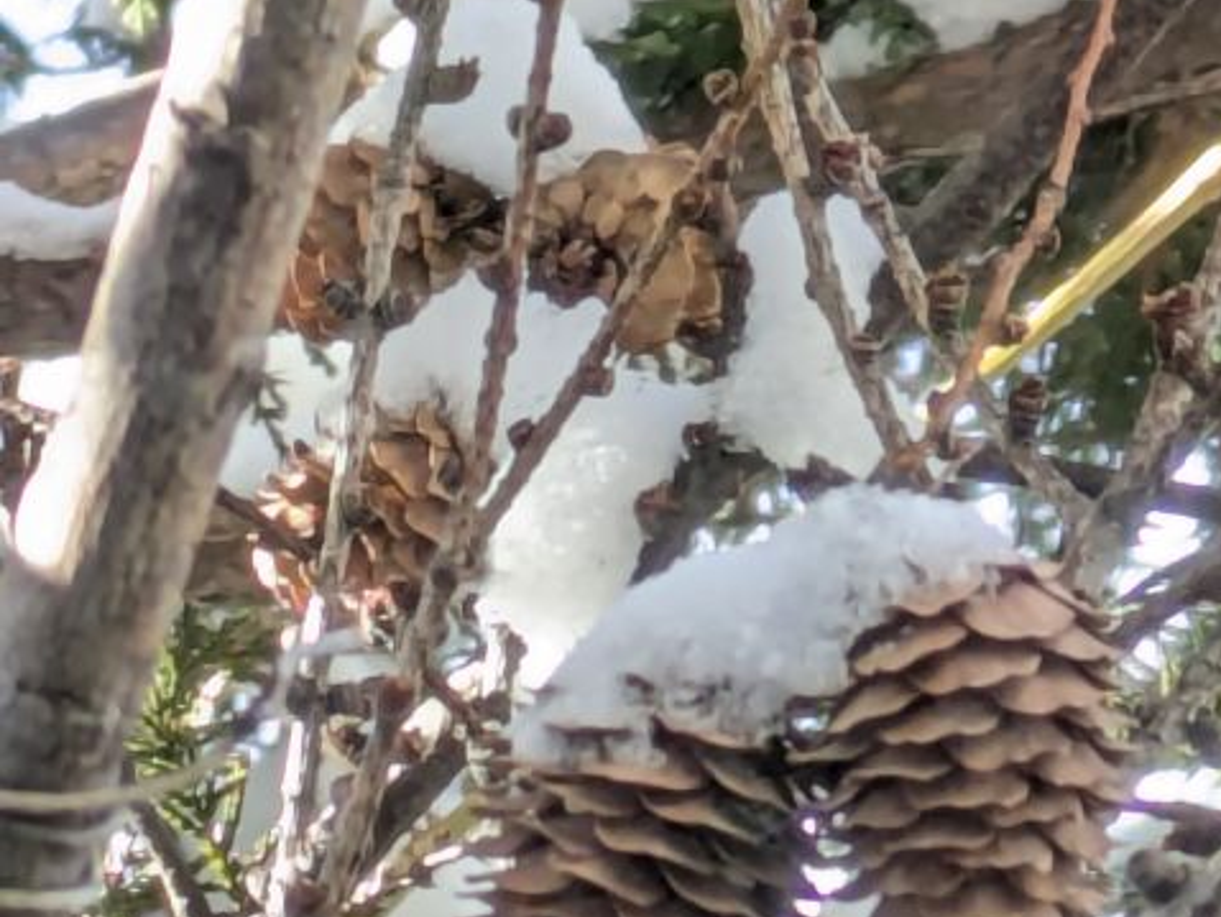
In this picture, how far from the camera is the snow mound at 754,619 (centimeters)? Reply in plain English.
Relative to the camera, the snow mound at 754,619 sits at a depth of 22.8 centimeters.

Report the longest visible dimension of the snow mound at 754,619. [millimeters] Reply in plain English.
The real-world length of the snow mound at 754,619 comes to approximately 36 millimeters.

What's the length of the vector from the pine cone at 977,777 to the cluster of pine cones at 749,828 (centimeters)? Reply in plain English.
The real-world distance between the pine cone at 977,777 and the cluster of pine cones at 749,828 is approximately 1.6 centimeters.

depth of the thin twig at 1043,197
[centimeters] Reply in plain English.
In this image, the depth of the thin twig at 1043,197 is roughly 25.6 centimeters.

